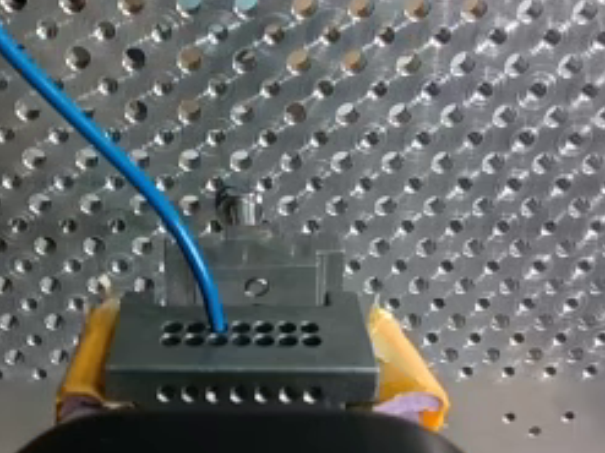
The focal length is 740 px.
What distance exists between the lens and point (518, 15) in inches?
10.78

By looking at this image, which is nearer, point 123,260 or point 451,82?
point 451,82

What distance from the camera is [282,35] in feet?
0.879

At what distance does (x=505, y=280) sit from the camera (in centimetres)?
33.7

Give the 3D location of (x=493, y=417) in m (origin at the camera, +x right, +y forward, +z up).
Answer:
(0.095, 0.381, -0.096)

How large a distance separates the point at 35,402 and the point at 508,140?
24.4 centimetres

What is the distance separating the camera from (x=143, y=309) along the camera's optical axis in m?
0.131

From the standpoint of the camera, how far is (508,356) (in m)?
0.361

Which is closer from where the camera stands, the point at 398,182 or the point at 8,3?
the point at 8,3

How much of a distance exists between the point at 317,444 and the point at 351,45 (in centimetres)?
20.9

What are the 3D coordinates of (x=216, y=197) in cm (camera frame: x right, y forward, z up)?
(-3.5, 29.8, 1.2)

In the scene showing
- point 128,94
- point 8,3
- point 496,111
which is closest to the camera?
point 8,3

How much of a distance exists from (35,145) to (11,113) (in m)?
0.015

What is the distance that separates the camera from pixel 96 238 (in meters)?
0.305

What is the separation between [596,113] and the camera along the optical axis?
0.298 m

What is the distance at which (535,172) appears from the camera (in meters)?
0.309

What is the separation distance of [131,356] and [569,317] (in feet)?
0.909

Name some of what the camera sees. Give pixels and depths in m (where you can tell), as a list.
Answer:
- metal fixture [285,268]
- perforated table [503,96]: 0.290 m
- grey connector [243,336]: 0.125 m
- blue cable [79,126]
